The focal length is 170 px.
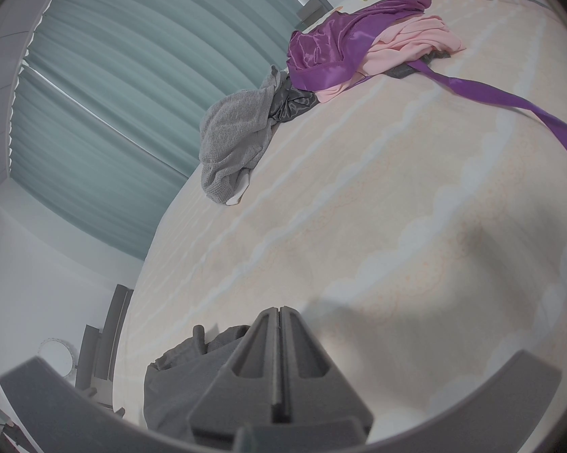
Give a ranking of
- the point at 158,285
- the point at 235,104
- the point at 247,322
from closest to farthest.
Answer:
1. the point at 247,322
2. the point at 235,104
3. the point at 158,285

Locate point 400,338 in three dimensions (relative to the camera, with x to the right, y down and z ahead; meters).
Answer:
(0.055, 0.053, 0.066)

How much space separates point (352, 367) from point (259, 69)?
152.6cm

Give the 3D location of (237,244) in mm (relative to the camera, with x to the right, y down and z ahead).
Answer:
(-54, 22, 203)

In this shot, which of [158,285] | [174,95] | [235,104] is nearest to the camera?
[235,104]

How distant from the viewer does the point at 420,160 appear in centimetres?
9.6

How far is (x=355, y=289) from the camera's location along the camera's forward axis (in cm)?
9.3

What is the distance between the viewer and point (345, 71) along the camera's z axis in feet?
0.592

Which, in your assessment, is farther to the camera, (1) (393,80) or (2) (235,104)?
(2) (235,104)

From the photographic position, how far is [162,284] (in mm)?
368

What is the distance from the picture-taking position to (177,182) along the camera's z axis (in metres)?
1.429

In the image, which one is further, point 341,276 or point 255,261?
point 255,261

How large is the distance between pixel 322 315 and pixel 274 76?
16.08 inches

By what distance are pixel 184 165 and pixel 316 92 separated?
1468 millimetres

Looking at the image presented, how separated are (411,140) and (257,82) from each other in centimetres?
139.5

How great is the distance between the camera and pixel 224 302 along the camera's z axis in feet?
0.556

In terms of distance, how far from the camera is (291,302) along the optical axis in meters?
0.117

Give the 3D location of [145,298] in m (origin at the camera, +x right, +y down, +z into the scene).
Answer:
(-0.450, 0.242, 0.459)

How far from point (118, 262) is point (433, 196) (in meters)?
2.879

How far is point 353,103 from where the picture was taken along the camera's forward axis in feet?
0.584

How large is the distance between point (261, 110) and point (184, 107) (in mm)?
1228

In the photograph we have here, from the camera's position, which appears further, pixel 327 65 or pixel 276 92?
pixel 276 92

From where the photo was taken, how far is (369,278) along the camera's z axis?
0.090 m
